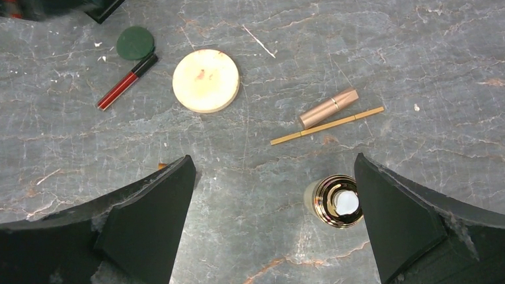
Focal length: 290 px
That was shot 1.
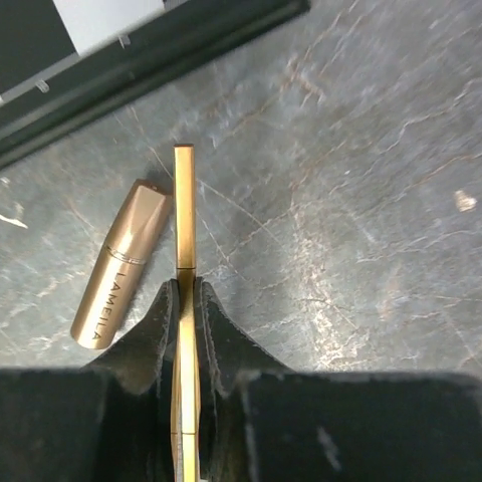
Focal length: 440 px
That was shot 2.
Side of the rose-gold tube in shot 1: right.
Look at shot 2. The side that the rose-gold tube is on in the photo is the left.
